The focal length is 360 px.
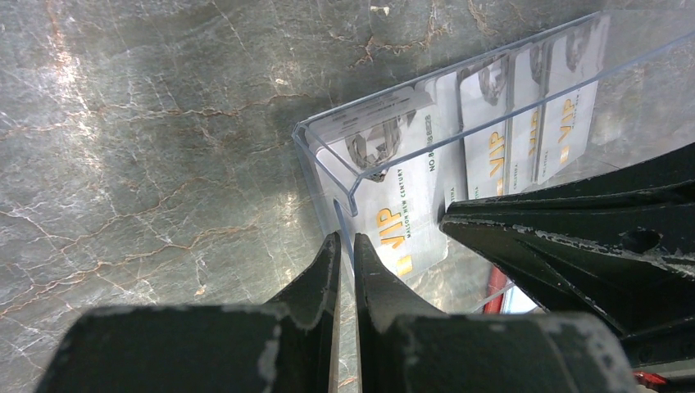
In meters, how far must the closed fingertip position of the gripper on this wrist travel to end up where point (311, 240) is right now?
0.040

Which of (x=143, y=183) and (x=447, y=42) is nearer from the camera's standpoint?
(x=143, y=183)

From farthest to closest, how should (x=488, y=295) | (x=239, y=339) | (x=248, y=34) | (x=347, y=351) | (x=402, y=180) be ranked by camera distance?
1. (x=488, y=295)
2. (x=402, y=180)
3. (x=248, y=34)
4. (x=347, y=351)
5. (x=239, y=339)

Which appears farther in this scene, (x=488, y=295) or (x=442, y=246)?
(x=488, y=295)

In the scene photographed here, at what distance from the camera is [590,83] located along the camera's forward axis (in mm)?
223

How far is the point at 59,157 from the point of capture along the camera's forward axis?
0.121m

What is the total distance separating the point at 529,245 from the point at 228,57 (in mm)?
136

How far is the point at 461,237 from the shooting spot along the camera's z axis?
0.532ft

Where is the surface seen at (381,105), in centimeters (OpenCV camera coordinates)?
(1.2, -4.1, 15.8)

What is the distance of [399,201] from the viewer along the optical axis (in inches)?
6.47

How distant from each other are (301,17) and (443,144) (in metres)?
0.084

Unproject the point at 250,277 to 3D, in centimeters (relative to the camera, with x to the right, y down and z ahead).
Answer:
(-5.2, 4.0, 17.8)

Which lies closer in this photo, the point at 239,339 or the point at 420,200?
the point at 239,339

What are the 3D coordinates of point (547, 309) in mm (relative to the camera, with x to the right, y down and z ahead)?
(83, 47, 150)

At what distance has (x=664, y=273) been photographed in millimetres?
117

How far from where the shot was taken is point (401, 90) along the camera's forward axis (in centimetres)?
16.4

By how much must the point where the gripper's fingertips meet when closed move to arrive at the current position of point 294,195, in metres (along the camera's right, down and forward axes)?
(-0.026, -0.020, 0.019)

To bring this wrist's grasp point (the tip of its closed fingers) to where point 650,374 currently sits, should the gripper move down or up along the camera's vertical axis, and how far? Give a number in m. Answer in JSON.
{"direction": "down", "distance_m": 0.043}

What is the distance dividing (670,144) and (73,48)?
0.420m

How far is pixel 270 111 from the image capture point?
0.145 m

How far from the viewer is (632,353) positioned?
125mm

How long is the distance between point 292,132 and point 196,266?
76mm

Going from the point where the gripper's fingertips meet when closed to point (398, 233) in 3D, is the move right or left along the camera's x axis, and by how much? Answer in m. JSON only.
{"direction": "right", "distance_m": 0.024}

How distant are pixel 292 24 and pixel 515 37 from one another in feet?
0.393

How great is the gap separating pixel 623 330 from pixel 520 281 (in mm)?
39

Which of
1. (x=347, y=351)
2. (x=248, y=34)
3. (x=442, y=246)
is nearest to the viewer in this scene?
(x=347, y=351)

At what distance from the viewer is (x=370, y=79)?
0.521 ft
